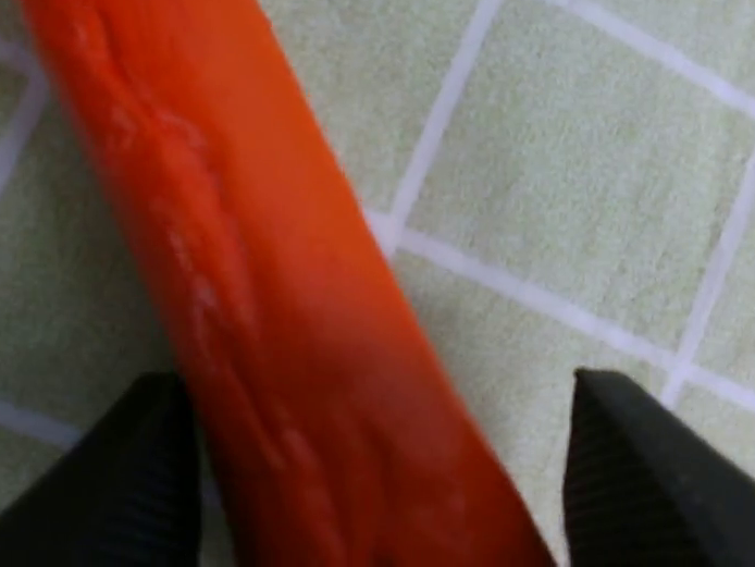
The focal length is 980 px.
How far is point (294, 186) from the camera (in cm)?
10.3
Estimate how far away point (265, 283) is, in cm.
10.0
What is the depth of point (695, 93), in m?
0.142
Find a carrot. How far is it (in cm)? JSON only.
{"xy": [366, 481], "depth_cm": 10.0}
